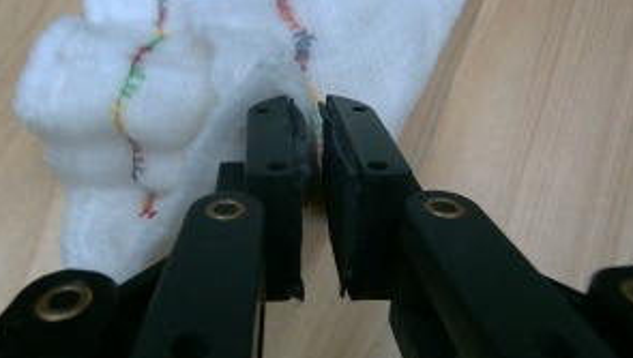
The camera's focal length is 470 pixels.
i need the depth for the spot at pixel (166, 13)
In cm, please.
Roughly 14.8 cm
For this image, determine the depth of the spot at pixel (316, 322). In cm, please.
Roughly 12.7 cm
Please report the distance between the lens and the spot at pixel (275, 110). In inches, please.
Roughly 4.0 in
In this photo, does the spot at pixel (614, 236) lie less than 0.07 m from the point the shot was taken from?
No
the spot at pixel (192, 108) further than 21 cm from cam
No
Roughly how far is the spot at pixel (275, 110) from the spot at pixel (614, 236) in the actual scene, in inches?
Roughly 4.0 in
